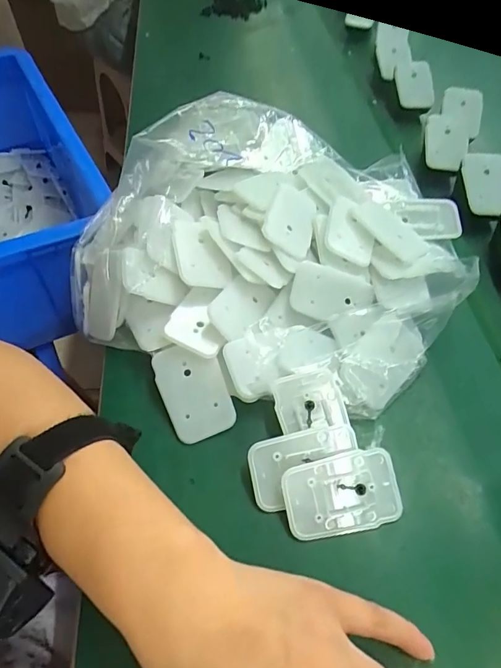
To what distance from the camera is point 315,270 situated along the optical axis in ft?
1.111

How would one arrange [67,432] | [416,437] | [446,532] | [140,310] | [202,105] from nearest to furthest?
[67,432] < [446,532] < [416,437] < [140,310] < [202,105]

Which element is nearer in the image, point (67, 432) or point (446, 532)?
point (67, 432)

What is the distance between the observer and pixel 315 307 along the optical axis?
0.337m

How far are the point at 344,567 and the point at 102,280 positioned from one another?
25.2 centimetres

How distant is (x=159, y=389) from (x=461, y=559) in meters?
0.214

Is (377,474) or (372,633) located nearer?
(372,633)

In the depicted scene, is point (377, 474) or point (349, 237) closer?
point (377, 474)

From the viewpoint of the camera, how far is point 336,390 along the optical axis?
0.301 metres

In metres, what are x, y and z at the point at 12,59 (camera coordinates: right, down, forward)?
(-0.276, -0.318, 0.514)

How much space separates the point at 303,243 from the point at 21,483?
25.4 cm

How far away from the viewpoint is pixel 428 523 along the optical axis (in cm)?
26.6

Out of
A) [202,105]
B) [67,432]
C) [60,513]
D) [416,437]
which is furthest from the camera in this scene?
[202,105]

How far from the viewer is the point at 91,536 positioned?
0.199 metres

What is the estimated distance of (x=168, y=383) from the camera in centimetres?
31.2

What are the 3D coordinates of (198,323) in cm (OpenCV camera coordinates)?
(-3.8, -0.8, 32.1)

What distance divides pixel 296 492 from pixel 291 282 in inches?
6.04

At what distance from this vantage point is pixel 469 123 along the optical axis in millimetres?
458

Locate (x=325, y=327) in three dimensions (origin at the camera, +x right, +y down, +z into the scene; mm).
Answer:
(56, -5, 333)

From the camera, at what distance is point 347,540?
264 millimetres

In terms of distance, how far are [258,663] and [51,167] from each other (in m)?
0.606

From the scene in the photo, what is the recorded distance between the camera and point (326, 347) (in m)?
0.318

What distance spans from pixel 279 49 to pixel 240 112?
1.266 feet
